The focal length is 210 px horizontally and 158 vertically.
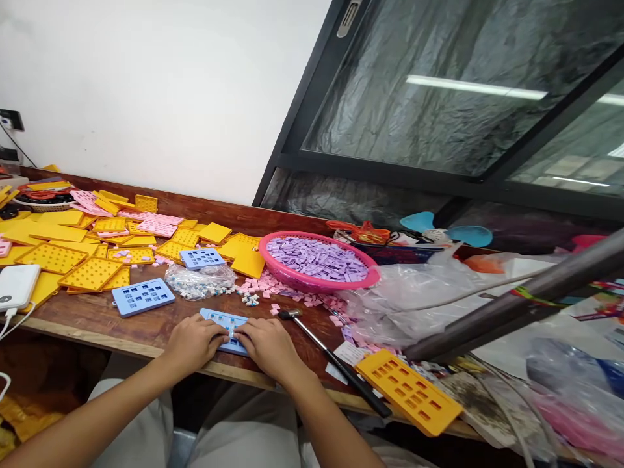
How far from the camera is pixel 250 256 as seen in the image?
2.331 ft

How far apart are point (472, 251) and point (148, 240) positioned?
143.8 cm

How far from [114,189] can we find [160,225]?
0.341 m

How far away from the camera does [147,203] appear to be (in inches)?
28.62

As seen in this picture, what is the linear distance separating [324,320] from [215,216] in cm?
62.8

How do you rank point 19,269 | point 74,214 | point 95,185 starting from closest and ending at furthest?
point 19,269 < point 74,214 < point 95,185

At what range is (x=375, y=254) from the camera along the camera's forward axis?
3.028 ft

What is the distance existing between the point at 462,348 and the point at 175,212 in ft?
3.144

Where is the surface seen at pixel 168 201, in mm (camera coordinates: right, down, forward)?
(-585, -194, 751)

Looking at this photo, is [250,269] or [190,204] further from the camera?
[190,204]

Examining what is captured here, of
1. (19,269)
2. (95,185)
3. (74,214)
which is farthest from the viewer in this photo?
(95,185)

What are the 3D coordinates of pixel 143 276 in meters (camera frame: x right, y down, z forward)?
(-0.446, 0.166, 0.456)

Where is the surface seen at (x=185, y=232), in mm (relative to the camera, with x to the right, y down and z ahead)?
(-474, -10, 722)

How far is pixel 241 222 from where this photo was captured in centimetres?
89.4

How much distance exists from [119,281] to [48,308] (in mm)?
160

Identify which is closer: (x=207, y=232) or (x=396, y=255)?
(x=207, y=232)

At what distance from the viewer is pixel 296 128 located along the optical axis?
0.793 metres

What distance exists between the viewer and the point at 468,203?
119.2 centimetres

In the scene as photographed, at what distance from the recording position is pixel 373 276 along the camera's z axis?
0.711 metres

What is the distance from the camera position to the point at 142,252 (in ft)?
1.733

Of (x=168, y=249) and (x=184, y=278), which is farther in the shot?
(x=168, y=249)

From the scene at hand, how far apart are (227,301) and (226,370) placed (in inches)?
7.73

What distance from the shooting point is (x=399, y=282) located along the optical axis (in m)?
0.620
